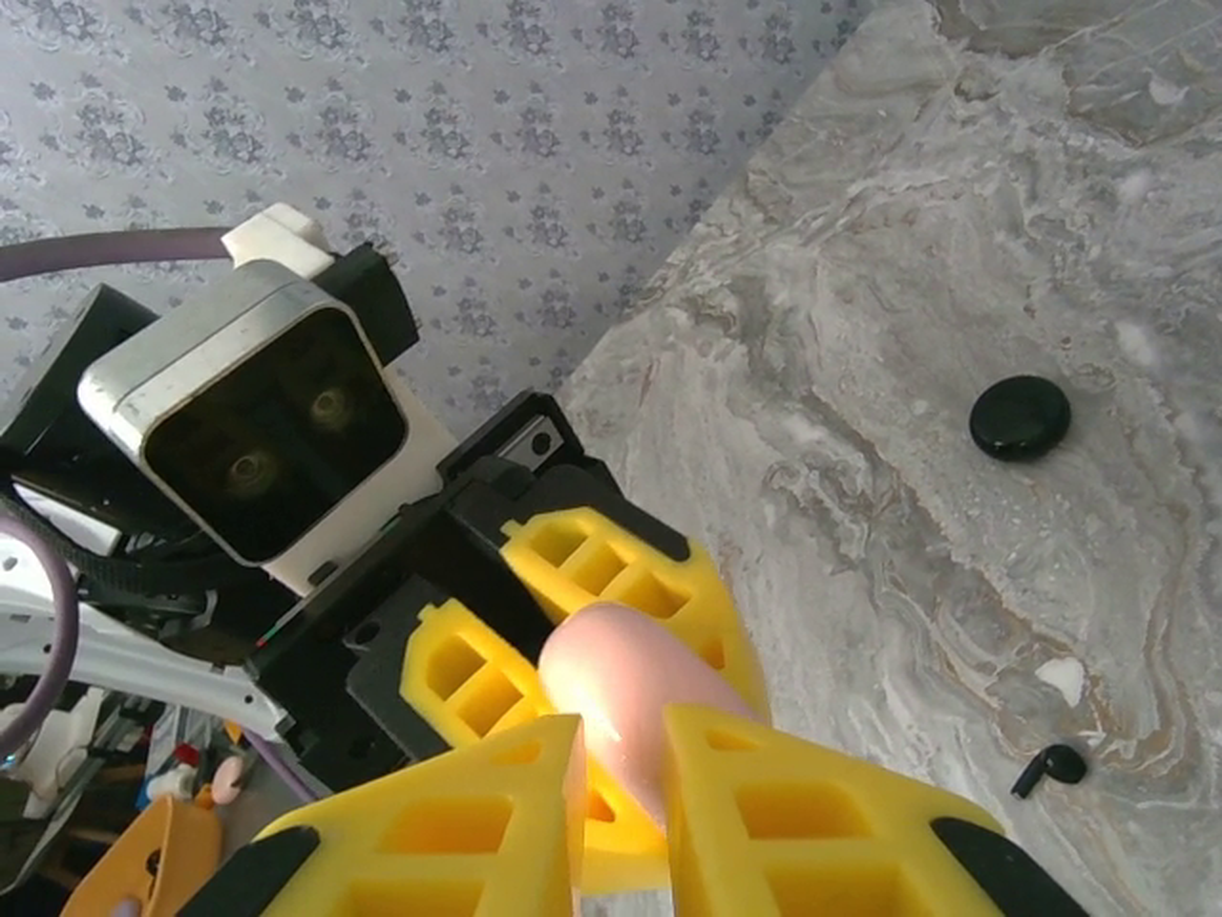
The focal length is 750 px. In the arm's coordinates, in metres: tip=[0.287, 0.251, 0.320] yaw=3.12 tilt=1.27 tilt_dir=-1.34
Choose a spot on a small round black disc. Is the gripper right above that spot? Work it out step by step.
Small round black disc: at (1020, 415)
Where the gripper would land: (635, 746)
Gap right in the picture ≈ 0.047 m
Gap up in the picture ≈ 0.236 m
Picture right, in the arm's axes = (cos(yaw), sin(yaw)) = (cos(3.12), sin(3.12)) = (-1.000, 0.022)
Picture up, in the arm's axes = (-sin(yaw), cos(yaw)) = (-0.022, -1.000)
Move = gap right × picture right + gap up × picture up = 0.047 × (-1.000, 0.022) + 0.236 × (-0.022, -1.000) = (-0.052, -0.235) m
Goal = tip + move = (0.287, 0.251) + (-0.052, -0.235) = (0.235, 0.016) m
Distance to move = √((-0.052)² + (-0.235)²) = 0.241 m
Lined up (within 0.02 m)? 0.241 ≥ 0.02, so no
